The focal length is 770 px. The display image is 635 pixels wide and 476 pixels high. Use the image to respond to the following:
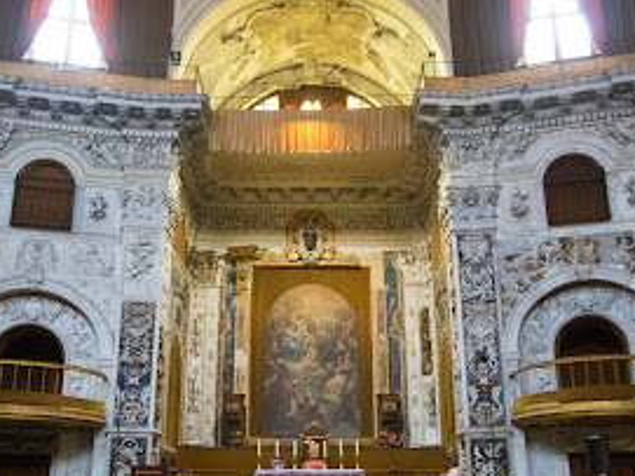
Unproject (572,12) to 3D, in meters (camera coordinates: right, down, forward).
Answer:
(5.49, -4.83, 16.80)

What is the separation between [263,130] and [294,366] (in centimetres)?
603

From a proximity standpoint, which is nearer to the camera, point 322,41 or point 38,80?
point 38,80

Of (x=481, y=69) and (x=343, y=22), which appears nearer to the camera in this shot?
(x=481, y=69)

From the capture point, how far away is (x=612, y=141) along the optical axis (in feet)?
50.0

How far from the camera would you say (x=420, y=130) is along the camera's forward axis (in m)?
16.4

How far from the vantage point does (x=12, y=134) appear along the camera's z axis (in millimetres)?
15426

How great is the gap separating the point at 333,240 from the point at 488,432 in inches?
296

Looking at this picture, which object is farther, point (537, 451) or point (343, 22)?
point (343, 22)

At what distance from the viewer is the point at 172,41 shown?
17017 millimetres

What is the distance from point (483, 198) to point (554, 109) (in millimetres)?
2270

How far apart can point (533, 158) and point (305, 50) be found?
8.10 m

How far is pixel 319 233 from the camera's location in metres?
20.1

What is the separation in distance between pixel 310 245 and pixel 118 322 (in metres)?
6.61

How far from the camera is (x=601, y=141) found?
15.3 metres

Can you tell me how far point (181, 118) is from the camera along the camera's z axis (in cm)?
1574

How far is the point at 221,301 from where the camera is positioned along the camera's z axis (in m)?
19.5

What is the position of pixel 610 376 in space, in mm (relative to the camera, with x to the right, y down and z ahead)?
(5423, 2567, 14324)

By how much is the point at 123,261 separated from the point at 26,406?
3454 millimetres

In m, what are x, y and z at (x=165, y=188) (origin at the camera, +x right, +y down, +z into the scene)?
(-3.07, -0.99, 15.59)

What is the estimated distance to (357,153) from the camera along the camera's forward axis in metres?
18.3
